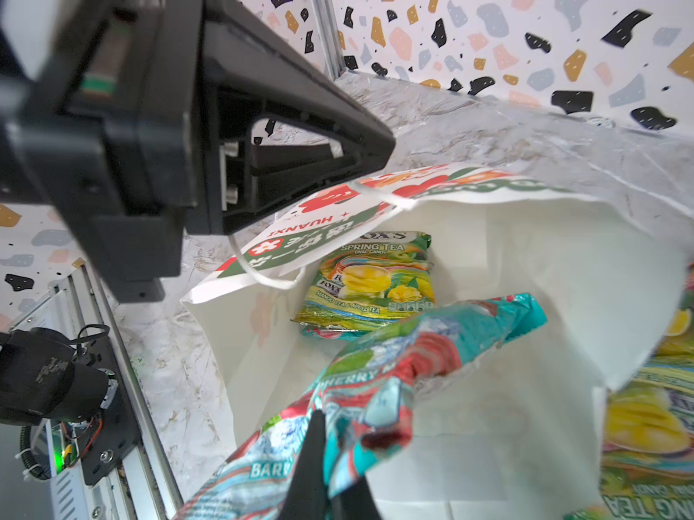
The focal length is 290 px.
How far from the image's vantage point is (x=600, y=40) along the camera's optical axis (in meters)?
0.420

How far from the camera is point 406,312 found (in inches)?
10.56

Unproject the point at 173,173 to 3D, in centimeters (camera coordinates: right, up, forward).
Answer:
(-3.8, 1.8, 6.2)

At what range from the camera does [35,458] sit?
0.359m

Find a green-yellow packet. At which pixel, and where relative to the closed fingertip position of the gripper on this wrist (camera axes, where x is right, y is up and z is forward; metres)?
(368,278), offset (0.028, 0.032, 0.208)

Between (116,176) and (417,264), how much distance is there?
0.914 ft

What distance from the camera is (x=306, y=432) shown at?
0.268ft

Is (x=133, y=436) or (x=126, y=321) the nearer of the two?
(x=133, y=436)

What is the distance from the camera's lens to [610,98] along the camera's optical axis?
17.86 inches

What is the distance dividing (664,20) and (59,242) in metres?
0.974

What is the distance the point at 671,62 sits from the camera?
1.285ft

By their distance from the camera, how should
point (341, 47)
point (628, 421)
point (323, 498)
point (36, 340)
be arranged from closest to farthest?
point (323, 498), point (628, 421), point (36, 340), point (341, 47)

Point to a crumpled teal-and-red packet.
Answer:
(414, 351)

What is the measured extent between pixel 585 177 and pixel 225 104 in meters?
0.482

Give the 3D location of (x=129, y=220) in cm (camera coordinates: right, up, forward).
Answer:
(-5.1, 0.9, 6.5)

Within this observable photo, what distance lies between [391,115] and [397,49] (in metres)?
0.163

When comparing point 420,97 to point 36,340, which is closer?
point 36,340

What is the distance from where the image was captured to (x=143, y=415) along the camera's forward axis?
36.1 cm

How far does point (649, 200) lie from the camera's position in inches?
14.57
